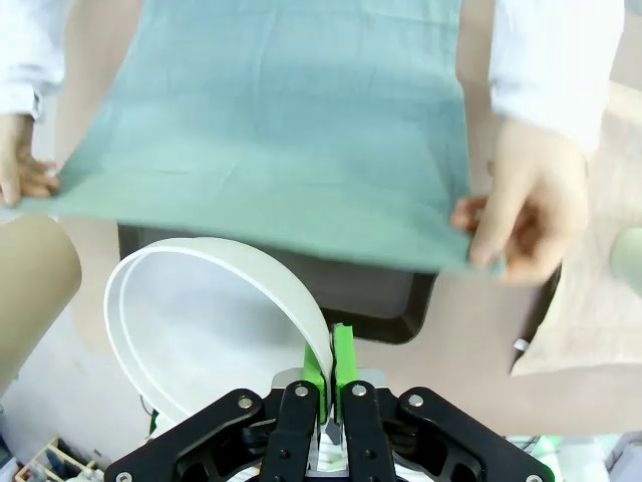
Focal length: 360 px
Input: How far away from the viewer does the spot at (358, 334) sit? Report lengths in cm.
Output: That's 40.5 centimetres.
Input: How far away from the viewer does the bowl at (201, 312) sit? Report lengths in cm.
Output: That's 16.7 centimetres.
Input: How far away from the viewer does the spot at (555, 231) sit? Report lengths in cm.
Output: That's 20.2 centimetres.
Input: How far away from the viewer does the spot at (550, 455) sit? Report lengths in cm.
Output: That's 57.6 centimetres.
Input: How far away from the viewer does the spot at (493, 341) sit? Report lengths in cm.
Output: That's 40.3 centimetres.
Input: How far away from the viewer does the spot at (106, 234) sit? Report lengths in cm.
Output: That's 46.6 centimetres.
